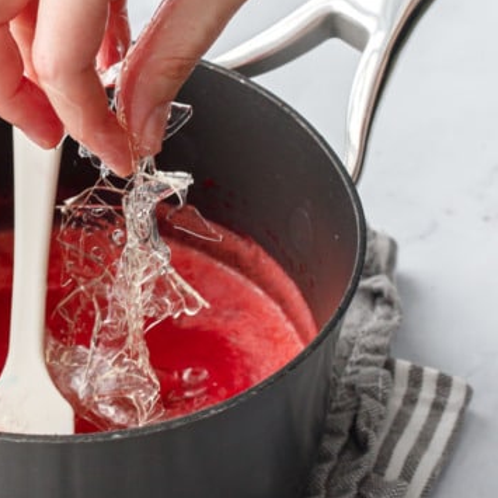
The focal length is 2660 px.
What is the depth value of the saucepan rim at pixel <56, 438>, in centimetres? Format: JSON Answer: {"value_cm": 70.3}
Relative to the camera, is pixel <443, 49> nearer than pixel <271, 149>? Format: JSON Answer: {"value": false}
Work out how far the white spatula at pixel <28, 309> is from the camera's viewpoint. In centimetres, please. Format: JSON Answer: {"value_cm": 81.2}
